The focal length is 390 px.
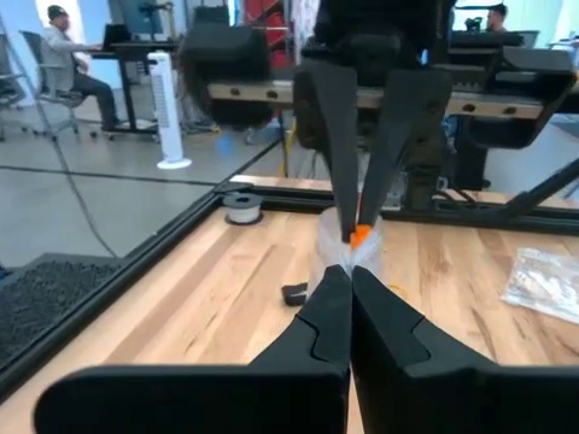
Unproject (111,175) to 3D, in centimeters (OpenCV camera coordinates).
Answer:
(-151.3, -35.4, 342.3)

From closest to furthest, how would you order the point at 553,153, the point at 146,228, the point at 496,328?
1. the point at 496,328
2. the point at 146,228
3. the point at 553,153

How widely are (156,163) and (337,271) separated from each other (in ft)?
12.76

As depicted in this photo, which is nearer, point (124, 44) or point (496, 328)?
point (496, 328)

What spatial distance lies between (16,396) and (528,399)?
1.439ft

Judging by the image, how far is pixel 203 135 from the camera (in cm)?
469.9

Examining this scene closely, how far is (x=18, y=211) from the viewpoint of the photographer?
8.996ft

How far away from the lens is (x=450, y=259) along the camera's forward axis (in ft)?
1.80

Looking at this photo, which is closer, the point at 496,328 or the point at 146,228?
the point at 496,328

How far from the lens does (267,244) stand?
606 mm

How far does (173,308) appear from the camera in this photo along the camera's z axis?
18.32 inches

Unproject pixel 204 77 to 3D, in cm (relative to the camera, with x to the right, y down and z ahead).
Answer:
(-4.3, -7.1, 20.2)

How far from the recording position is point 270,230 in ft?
2.12

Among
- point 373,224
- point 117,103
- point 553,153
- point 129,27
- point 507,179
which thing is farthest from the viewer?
point 117,103

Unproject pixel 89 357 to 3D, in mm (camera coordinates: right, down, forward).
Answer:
(-197, 139, 395)

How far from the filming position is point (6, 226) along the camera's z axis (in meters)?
2.55

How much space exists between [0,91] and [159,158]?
214.8cm

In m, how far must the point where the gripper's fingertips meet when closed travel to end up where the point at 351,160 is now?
0.07

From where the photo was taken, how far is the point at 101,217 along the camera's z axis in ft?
8.62

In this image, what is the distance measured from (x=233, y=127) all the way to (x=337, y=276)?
15.9 centimetres

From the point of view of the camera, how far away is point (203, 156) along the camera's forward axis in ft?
12.96

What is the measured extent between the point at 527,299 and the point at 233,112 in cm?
42.8

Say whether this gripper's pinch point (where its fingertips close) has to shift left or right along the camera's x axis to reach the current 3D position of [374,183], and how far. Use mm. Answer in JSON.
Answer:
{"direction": "right", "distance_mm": 19}

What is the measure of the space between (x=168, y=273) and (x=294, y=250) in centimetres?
18.1

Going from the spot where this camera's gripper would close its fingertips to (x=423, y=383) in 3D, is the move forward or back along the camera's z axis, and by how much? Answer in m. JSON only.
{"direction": "back", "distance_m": 0.058}

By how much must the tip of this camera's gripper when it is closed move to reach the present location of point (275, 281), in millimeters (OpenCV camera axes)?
(-34, 64, 401)

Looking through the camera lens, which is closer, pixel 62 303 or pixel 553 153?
pixel 62 303
